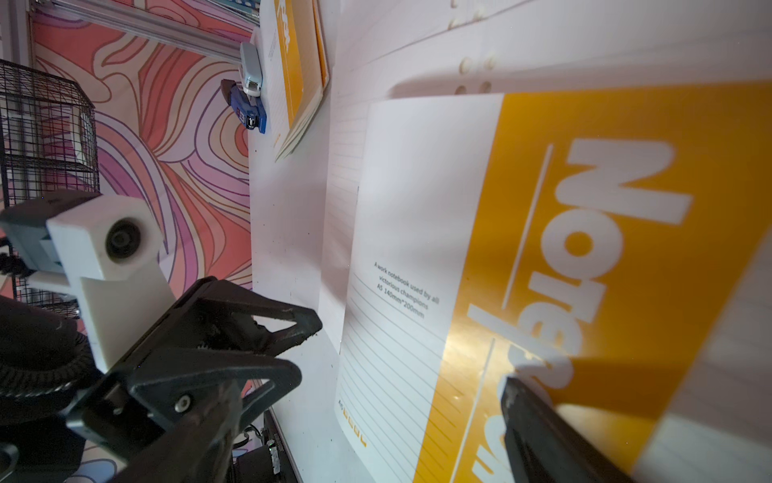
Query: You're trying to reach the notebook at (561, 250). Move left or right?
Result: Right, judging by the image.
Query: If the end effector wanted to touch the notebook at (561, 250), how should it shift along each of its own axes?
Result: It's 61 mm right, 46 mm up and 16 mm forward.
